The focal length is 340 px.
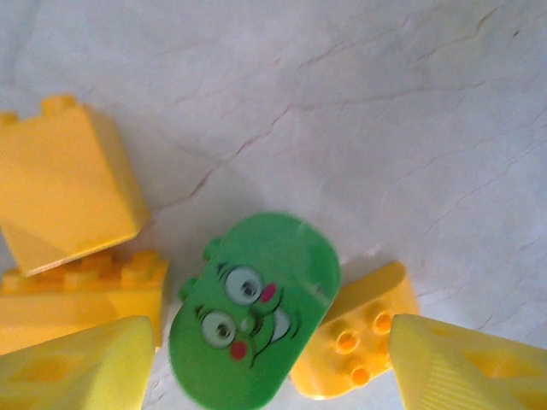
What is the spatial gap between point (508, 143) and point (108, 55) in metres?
0.171

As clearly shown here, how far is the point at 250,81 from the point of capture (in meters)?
0.126

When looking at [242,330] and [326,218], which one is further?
[326,218]

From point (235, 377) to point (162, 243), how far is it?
5.5 cm

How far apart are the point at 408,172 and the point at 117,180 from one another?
114mm

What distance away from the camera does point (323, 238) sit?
0.110 meters

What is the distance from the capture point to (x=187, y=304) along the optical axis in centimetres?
10.2

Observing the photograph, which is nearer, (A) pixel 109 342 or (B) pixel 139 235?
(A) pixel 109 342

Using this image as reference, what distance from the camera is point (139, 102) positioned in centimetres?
11.9

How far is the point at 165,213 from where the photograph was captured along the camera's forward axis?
126 mm

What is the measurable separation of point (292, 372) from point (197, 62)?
124 mm

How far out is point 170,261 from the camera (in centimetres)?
12.8

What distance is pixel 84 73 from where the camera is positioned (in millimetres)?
114

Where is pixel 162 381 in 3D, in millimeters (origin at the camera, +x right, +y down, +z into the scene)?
(-42, 70, 133)

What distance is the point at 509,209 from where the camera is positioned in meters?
0.157

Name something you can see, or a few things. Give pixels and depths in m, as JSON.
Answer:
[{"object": "green face brick", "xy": [252, 321], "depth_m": 0.100}]

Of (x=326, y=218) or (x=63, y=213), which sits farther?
(x=326, y=218)

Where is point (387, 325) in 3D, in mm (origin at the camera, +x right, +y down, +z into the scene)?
(45, 45, 127)
